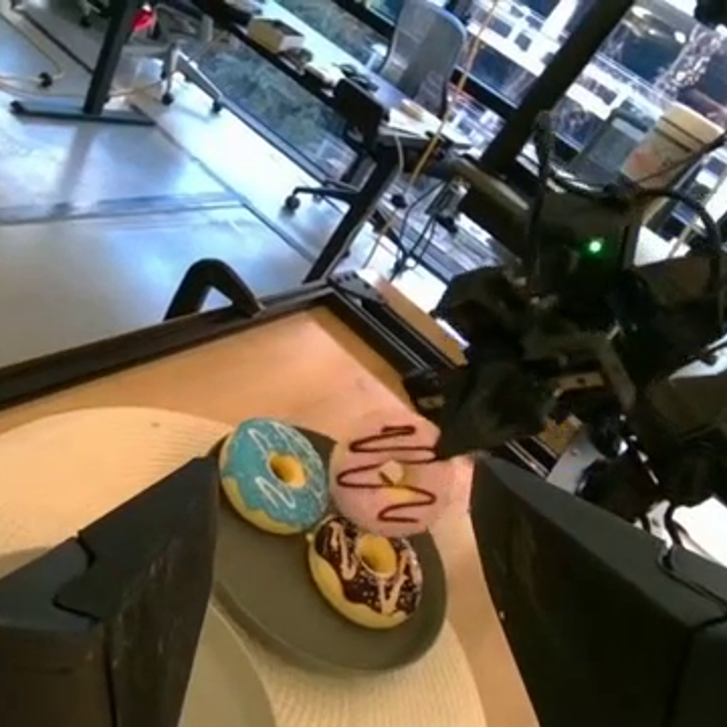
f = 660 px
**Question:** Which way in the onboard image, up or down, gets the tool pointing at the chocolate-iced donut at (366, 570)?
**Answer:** Down

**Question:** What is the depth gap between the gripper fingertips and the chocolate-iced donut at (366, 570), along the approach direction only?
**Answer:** 25.8cm

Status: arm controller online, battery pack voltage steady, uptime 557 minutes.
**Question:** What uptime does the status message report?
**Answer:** The reported uptime is 557 minutes.

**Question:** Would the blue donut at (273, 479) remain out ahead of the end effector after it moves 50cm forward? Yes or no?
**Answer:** No

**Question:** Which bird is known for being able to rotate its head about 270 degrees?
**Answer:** The owl is known for turning its head that far.

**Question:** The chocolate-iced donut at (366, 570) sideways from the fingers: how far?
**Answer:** Right 5.1cm

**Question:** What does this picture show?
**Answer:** Three decorated donuts sit on a dark plate on a wooden table between black gripper jaws, with black robotic equipment and an office with desks and chairs behind.

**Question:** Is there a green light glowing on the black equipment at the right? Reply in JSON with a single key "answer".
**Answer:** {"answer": "yes"}

